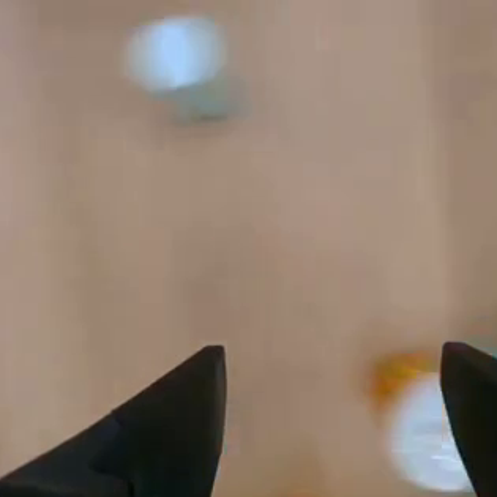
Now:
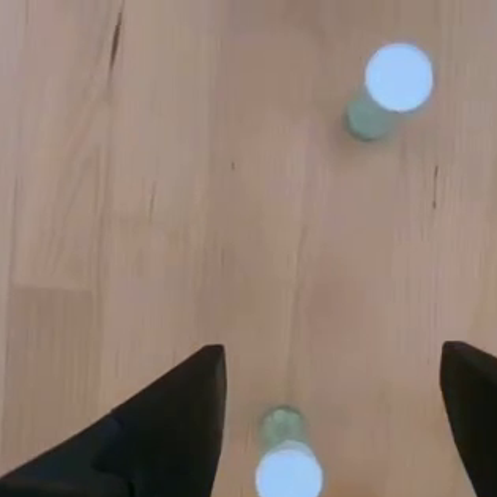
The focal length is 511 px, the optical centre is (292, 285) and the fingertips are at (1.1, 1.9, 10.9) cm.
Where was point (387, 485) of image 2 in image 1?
[322, 454]
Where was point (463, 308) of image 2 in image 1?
[347, 263]
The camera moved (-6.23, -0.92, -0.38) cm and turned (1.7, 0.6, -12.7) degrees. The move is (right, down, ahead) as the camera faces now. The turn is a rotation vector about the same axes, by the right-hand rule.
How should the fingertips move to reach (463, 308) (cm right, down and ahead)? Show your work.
In image 1: (347, 263)
Lens distortion: small
Without the rotation = (347, 263) rotated by (-1.7, -0.6, 12.7) degrees = (343, 290)
Parallax in x = 343 − 463 = -120 px
Pixels from centre = 343 − 292 = 51 px
Depth = (focal length × move right − pixels from centre × move ahead) / parallax = (511 × (-6.23) − 51 × (-0.38)) / (-120) = (-3183.53 − (-19.38)) / (-120) = -3164.15 / (-120) = 26.4 cm
Right of the camera = (x − centre x) × depth / focal length = (463 − 292) × 26.4 / 511 = 8.8 cm
Down from the camera = (y − centre y) × depth / focal length = (308 − 285) × 26.4 / 511 = 1.2 cm
Offset = (right, down, depth) − fingertips = (8.8, 1.2, 26.4) − (1.1, 1.9, 10.9) = (7.7, -0.7, 15.5) cm
Between the fingers? no
